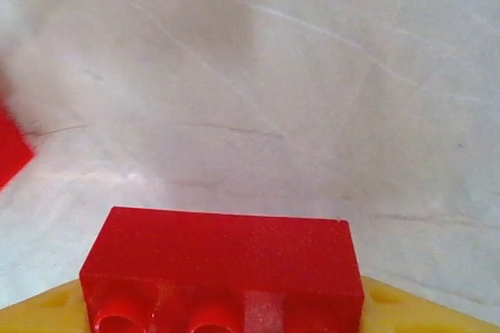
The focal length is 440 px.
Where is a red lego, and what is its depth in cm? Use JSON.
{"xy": [219, 308], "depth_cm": 7.1}
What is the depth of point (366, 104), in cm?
9.9
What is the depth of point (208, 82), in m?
0.101
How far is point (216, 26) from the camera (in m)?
0.095
